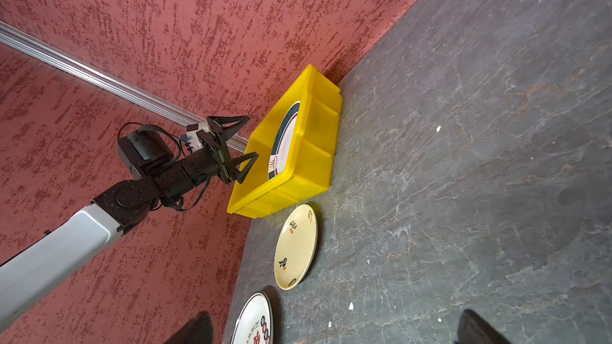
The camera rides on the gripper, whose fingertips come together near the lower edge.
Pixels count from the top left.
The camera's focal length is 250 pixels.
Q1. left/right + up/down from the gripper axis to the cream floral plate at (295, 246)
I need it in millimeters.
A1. The sideways and vertical offset from the gripper's axis to the cream floral plate at (295, 246) is 67 millimeters left and 245 millimeters down.

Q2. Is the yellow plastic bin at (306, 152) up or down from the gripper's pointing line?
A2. In the tool frame, pointing straight at the yellow plastic bin at (306, 152) requires the gripper to move down.

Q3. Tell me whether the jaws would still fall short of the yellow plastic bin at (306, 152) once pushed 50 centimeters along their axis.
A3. no

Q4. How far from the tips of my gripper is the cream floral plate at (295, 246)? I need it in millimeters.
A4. The distance separating the cream floral plate at (295, 246) from the fingertips is 423 millimeters.

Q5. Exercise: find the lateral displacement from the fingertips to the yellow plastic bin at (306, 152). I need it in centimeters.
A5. Relative to the jaws, the side-to-side position of the yellow plastic bin at (306, 152) is 3.9 centimeters left.

